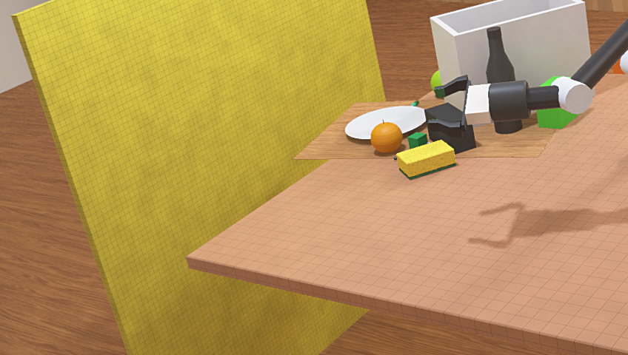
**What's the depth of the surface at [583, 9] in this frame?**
2.17 m

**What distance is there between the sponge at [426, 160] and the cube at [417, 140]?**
0.14 m

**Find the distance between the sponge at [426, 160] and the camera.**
2.03 m

